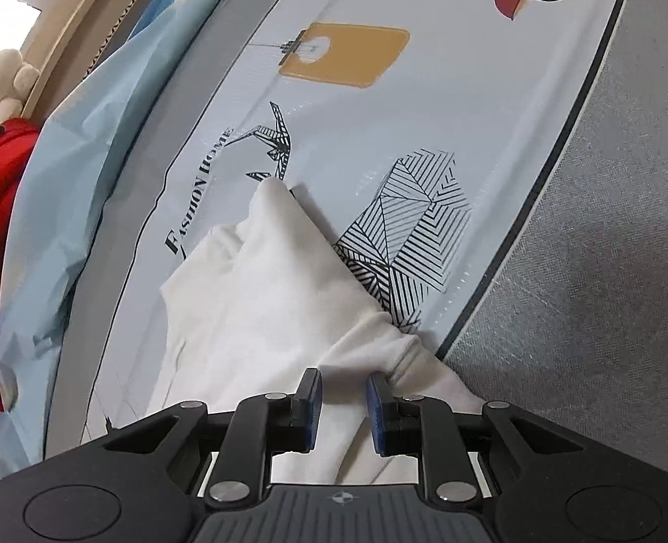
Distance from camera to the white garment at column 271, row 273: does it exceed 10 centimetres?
yes
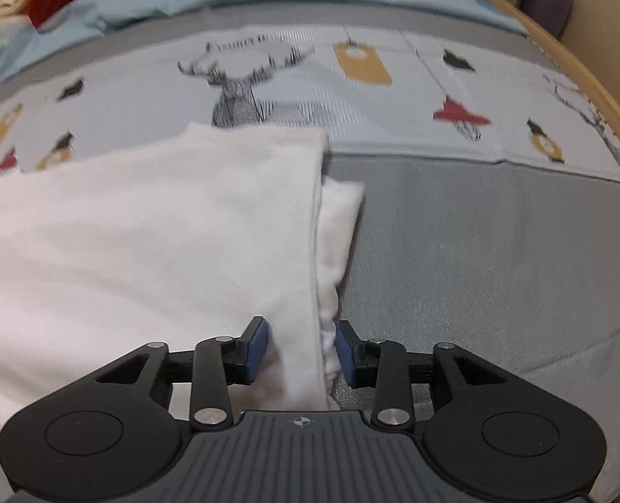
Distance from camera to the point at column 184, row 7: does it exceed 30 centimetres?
yes
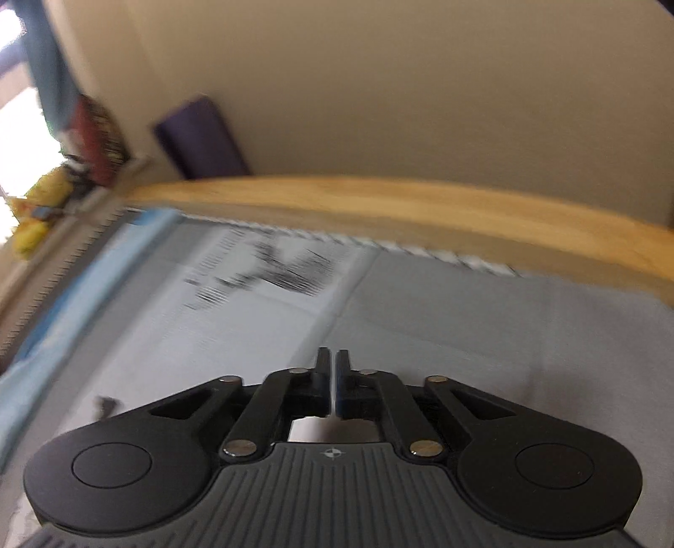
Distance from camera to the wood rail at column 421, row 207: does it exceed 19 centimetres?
yes
